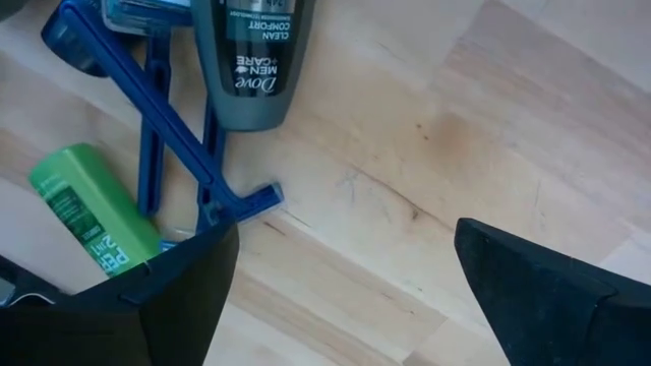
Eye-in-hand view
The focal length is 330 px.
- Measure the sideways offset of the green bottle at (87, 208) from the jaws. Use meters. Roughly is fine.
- Seen from the wrist camera, the green bottle at (87, 208) is offset from the fingertips by 0.13 m left.
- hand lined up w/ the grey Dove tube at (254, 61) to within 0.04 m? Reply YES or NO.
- NO
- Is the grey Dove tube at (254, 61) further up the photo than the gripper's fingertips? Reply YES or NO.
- YES.
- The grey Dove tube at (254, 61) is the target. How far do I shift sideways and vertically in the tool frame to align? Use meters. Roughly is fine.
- To center the grey Dove tube at (254, 61) on the tool axis, the gripper moves 0.04 m left and 0.05 m up.
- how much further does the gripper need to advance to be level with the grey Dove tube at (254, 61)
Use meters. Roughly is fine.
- Depth-wise, along the approach, the grey Dove tube at (254, 61) lies in front of the fingers by 0.03 m.
